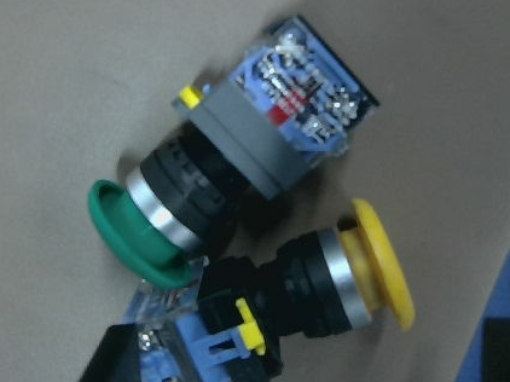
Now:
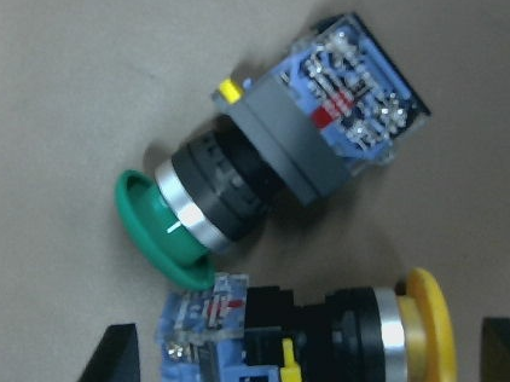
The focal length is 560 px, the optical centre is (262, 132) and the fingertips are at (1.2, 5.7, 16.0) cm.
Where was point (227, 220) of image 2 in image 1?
[197, 219]
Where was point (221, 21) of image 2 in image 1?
[181, 27]
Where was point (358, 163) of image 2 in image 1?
[316, 156]
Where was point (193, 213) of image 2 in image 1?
[164, 216]
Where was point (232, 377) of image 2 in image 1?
[202, 350]
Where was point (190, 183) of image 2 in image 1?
[158, 187]
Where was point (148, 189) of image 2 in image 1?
[119, 197]
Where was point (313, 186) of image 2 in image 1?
[276, 181]
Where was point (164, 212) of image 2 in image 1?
[137, 217]
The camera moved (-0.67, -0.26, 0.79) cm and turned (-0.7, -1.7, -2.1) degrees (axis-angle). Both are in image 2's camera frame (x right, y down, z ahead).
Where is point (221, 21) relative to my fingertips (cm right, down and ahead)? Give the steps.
Same point in image 1: (181, 27)
Lens distortion: small
With the camera's turn undone = (181, 27) rotated by (0.7, 1.7, 2.1) degrees = (202, 18)
Parallax in x = 202 - 221 = -19 px
Pixels from centre = 202 - 262 = -60 px
Depth = (focal length * move right - pixels from centre * move ahead) / parallax = (560 * (-0.67) - (-60) * 0.79) / (-19) = (-375.2 - (-47.4)) / (-19) = -327.8 / (-19) = 17.3 cm
Right of the camera = (x - centre x) * depth / focal length = (221 - 262) * 17.3 / 560 = -1.3 cm
Down from the camera = (y - centre y) * depth / focal length = (21 - 132) * 17.3 / 560 = -3.4 cm
From the fingertips = (right, down, depth) - fingertips = (-1.3, -3.4, 17.3) - (1.2, 5.7, 16.0) = (-2.5, -9.1, 1.3) cm
Between the fingers? no
